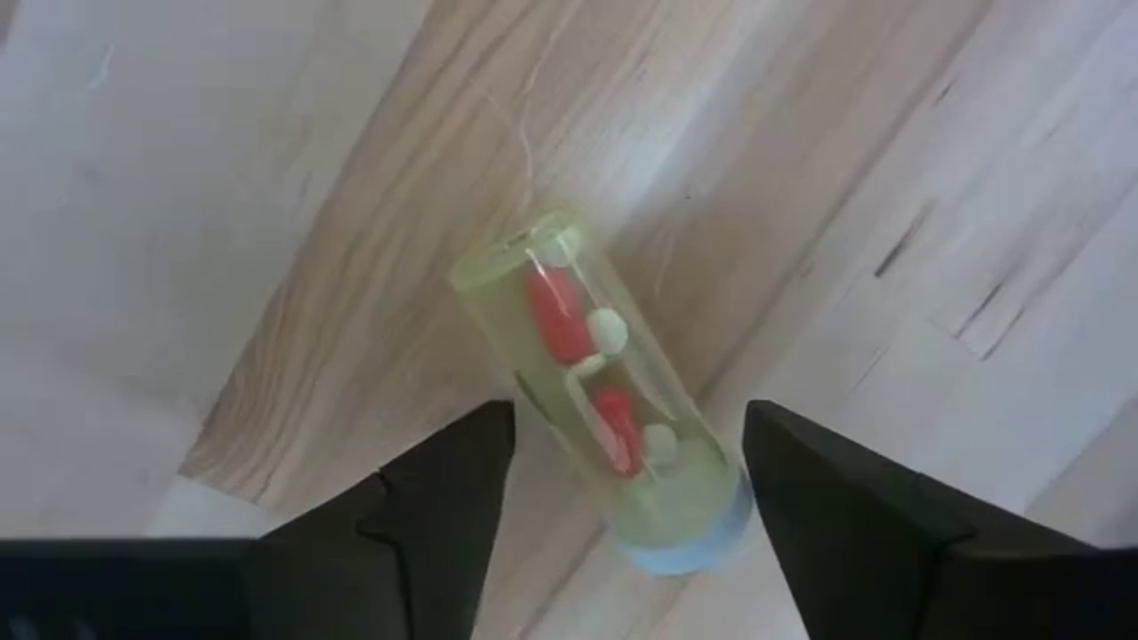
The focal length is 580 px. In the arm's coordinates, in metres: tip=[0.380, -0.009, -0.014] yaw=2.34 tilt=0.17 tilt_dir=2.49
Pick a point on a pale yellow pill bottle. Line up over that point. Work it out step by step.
Pale yellow pill bottle: at (596, 409)
Going straight down, the gripper lands at: (626, 420)
Error right in the image ≈ -0.008 m
Error up in the image ≈ 0.008 m
Image right, in the arm's axes = (cos(yaw), sin(yaw)) = (cos(2.34), sin(2.34)) = (-0.696, 0.718)
Image up, in the arm's axes = (-sin(yaw), cos(yaw)) = (-0.718, -0.696)
Move = error right × image right + error up × image up = -0.008 × (-0.696, 0.718) + 0.008 × (-0.718, -0.696) = (0.000, -0.011) m
New position = tip + move = (0.380, -0.009) + (0.000, -0.011) = (0.380, -0.020) m
Distance to move = √(0.000² + (-0.011)²) = 0.011 m
Already lined up (within 0.02 m)? 0.011 < 0.02, so yes
